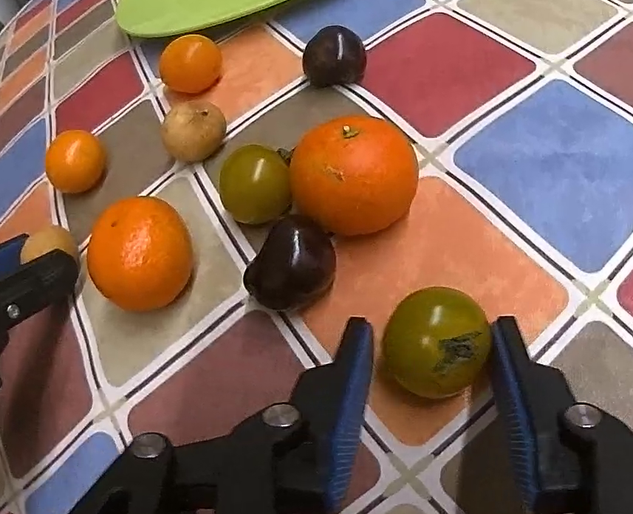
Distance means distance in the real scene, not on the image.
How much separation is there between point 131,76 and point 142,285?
175 mm

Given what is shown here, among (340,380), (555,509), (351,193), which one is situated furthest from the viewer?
(351,193)

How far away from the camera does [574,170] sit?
140 millimetres

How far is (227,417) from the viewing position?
5.39 inches

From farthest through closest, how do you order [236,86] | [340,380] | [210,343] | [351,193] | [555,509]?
[236,86] > [210,343] > [351,193] > [340,380] > [555,509]

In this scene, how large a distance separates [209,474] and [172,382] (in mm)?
76

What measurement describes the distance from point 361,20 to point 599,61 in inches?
4.87

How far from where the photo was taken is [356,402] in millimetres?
100

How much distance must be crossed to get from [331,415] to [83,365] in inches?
4.82

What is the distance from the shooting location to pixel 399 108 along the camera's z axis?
17.7cm

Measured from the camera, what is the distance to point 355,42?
0.179 meters

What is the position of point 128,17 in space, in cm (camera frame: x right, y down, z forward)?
(-14.2, -15.7, 26.8)

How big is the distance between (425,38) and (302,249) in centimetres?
13.2

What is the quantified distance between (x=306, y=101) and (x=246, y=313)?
0.321ft

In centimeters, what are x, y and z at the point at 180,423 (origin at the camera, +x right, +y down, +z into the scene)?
(-4.7, 5.5, 14.0)

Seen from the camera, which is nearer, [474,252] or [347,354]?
[347,354]

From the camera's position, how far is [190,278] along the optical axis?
0.544 ft

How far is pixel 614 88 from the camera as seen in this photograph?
0.499 feet

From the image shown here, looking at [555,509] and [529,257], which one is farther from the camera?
[529,257]

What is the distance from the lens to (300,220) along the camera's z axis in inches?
5.42

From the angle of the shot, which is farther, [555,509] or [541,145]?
[541,145]

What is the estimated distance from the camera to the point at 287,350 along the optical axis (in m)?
0.142

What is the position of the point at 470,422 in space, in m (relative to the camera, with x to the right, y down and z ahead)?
(0.040, 0.047, 0.115)
